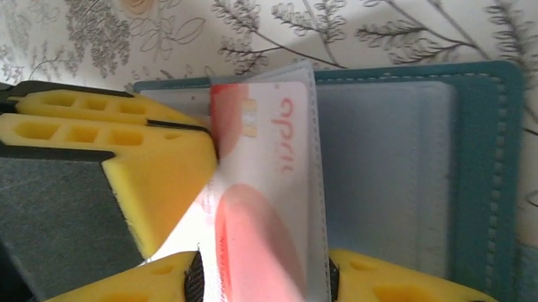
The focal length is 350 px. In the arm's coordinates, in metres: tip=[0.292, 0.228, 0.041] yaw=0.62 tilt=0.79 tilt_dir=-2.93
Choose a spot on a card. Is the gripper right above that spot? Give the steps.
Card: at (268, 178)
Where the gripper would land: (282, 252)
Error right in the picture ≈ -0.007 m
Error up in the picture ≈ 0.021 m
Picture right, in the arm's axes = (cos(yaw), sin(yaw)) = (cos(0.62), sin(0.62)) = (0.814, 0.581)
Picture up, in the arm's axes = (-sin(yaw), cos(yaw)) = (-0.581, 0.814)
Move = error right · picture right + error up · picture up = -0.007 · (0.814, 0.581) + 0.021 · (-0.581, 0.814) = (-0.018, 0.013) m
Goal = tip + move = (0.292, 0.228) + (-0.018, 0.013) = (0.274, 0.241) m
Distance to move = √((-0.018)² + 0.013²) = 0.022 m
Lined up (within 0.02 m)? 0.022 ≥ 0.02, so no
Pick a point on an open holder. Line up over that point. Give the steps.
Open holder: at (476, 187)
Where the gripper would land: (282, 252)
Error right in the picture ≈ 0.043 m
Error up in the picture ≈ 0.024 m
Picture right, in the arm's axes = (cos(yaw), sin(yaw)) = (cos(0.62), sin(0.62)) = (0.814, 0.581)
Picture up, in the arm's axes = (-sin(yaw), cos(yaw)) = (-0.581, 0.814)
Move = error right · picture right + error up · picture up = 0.043 · (0.814, 0.581) + 0.024 · (-0.581, 0.814) = (0.021, 0.045) m
Goal = tip + move = (0.292, 0.228) + (0.021, 0.045) = (0.313, 0.273) m
Distance to move = √(0.021² + 0.045²) = 0.050 m
Already lined up (within 0.02 m)? 0.050 ≥ 0.02, so no
